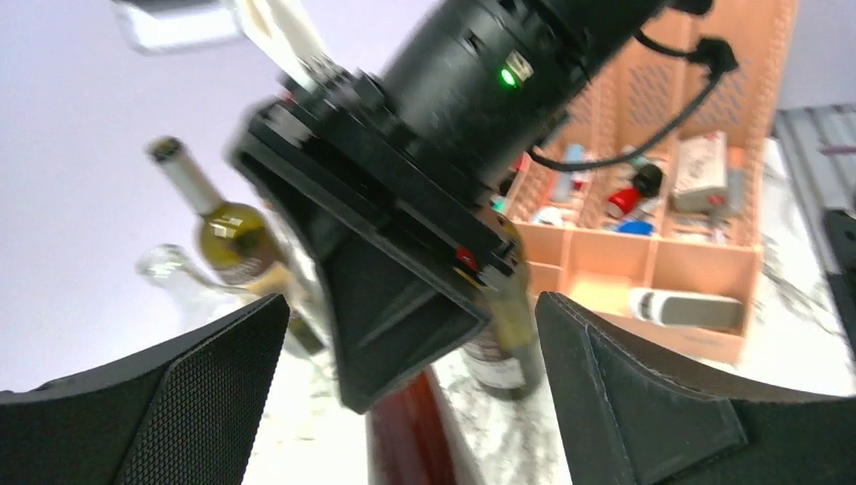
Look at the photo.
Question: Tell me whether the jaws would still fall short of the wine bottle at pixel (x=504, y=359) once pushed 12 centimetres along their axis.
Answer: no

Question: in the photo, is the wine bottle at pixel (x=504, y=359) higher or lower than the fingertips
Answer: lower

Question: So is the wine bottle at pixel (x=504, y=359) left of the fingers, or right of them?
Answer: right

